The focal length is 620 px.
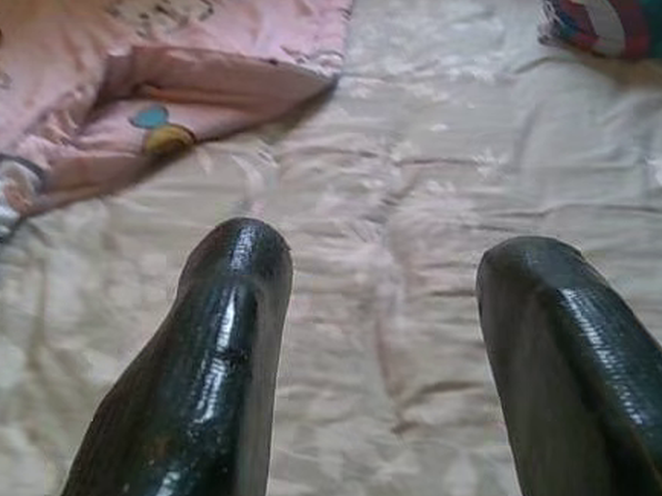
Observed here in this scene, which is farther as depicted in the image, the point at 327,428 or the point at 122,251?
the point at 122,251

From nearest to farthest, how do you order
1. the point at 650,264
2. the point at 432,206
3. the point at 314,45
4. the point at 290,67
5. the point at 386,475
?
the point at 386,475
the point at 650,264
the point at 432,206
the point at 290,67
the point at 314,45

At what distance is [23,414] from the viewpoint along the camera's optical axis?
1.434ft

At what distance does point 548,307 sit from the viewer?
74 mm

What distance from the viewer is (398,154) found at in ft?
2.28

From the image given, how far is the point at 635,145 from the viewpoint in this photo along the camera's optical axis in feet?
2.26

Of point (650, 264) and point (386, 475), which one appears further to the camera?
point (650, 264)

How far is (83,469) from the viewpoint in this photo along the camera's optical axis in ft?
0.20

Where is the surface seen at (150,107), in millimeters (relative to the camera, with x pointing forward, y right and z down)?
(703, -211, -163)

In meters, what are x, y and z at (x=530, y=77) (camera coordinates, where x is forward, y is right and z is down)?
(0.827, 0.272, -0.235)

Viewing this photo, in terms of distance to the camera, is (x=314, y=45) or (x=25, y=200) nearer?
(x=25, y=200)

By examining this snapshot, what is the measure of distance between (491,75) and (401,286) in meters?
0.44

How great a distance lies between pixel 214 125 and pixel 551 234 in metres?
0.40

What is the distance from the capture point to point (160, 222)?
60.9cm

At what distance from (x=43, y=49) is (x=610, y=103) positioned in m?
0.80

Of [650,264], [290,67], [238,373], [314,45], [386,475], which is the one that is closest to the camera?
[238,373]

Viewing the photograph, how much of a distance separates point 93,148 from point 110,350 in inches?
10.31

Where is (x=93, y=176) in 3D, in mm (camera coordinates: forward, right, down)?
(641, -251, -75)

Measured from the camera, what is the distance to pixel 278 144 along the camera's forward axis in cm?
72.0

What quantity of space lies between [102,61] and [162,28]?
29.0cm

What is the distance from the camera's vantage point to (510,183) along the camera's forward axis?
2.114 feet

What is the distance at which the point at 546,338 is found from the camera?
7.4cm

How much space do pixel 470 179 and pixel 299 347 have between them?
289 mm
